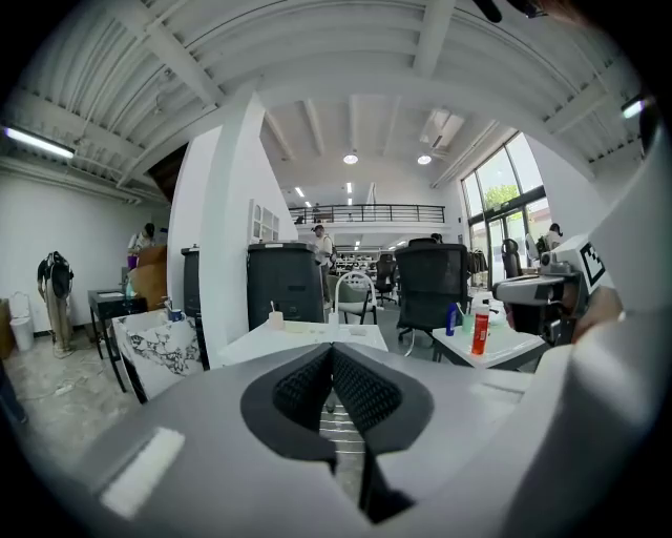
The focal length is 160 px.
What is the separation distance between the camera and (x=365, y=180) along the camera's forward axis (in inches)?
235.29

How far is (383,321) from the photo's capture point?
243.8cm

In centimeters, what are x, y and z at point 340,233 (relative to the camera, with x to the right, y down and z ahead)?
(37.0, -136.8, 651.3)

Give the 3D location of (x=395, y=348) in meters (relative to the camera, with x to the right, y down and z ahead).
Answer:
(0.683, 0.882, 1.526)

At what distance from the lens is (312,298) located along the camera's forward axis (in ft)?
3.679

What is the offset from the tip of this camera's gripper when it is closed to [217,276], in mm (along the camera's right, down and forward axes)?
(-683, 9, 711)

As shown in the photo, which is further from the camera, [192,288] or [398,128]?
[398,128]

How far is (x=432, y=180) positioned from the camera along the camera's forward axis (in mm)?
5987

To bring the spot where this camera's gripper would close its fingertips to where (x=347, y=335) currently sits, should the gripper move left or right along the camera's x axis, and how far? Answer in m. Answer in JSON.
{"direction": "right", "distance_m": 0.074}

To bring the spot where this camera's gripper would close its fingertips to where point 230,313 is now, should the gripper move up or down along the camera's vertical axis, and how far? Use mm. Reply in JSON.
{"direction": "down", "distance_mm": 242}

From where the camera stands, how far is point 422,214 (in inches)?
244.80

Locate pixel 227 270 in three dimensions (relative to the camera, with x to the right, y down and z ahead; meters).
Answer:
(-0.629, 0.025, 0.854)

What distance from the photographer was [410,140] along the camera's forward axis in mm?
4542

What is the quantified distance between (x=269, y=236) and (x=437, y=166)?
7478 millimetres

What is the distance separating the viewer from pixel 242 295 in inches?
39.29

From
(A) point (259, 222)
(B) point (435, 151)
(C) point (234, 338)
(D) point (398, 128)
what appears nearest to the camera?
(C) point (234, 338)

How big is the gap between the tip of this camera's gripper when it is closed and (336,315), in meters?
0.764

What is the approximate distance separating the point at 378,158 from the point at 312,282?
702.4cm

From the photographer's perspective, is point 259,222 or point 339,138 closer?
point 259,222

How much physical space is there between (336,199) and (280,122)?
3.599 metres

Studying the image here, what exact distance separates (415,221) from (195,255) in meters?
7.220

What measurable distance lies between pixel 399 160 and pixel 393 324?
6.882 m

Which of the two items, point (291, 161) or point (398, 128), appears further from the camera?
point (291, 161)

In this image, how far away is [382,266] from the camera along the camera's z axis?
3.380 m

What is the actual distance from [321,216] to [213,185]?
235.61 inches

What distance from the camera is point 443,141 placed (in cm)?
403.2

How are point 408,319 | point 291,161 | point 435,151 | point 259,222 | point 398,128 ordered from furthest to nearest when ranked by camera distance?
point 291,161
point 435,151
point 398,128
point 259,222
point 408,319
